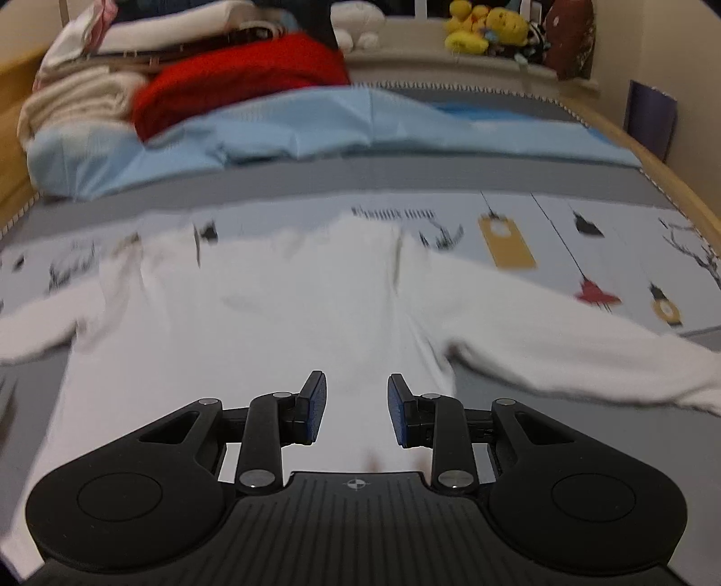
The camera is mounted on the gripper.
* **depth reading for the rumpled light-blue cloth at (315, 131):** 25.5 inches
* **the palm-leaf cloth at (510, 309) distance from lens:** no palm-leaf cloth visible
* **farther target (the point at (113, 507), the point at (472, 103)):** the point at (472, 103)
* **Euclidean distance the red blanket at (243, 76) to the point at (285, 147):** 8.4 inches
* **depth order the point at (369, 441) vs the printed sheet at (563, 252) - farther:** the printed sheet at (563, 252)
* **small white long-sleeved garment position in the image:** (270, 315)
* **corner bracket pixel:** not visible
